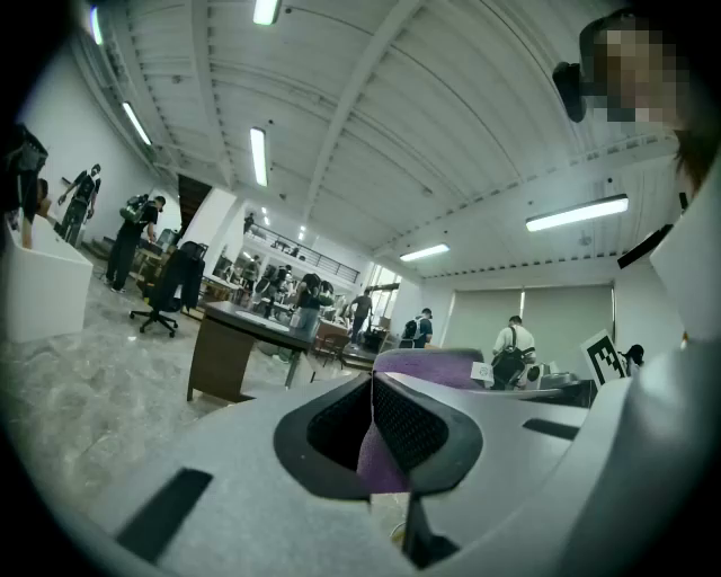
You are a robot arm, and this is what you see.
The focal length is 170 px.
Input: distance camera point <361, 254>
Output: It's 4413 millimetres away.
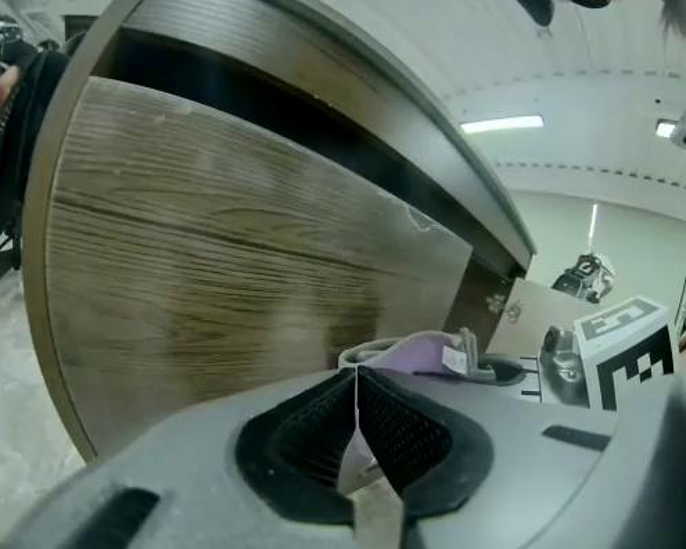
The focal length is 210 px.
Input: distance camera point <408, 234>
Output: It's 168 millimetres away.
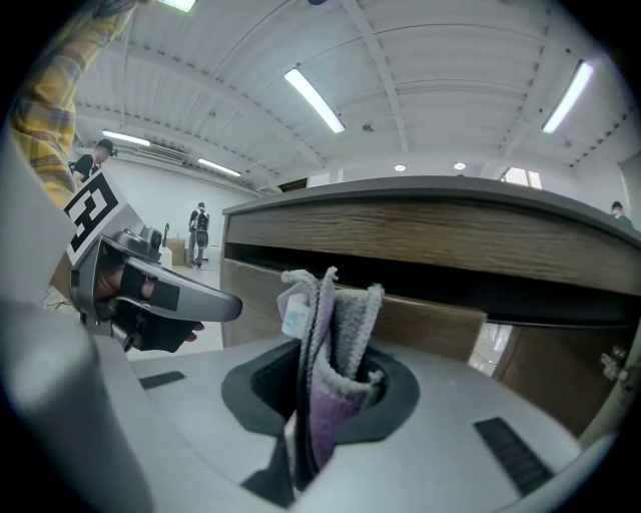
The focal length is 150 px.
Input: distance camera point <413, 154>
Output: It's 2325 millimetres away.
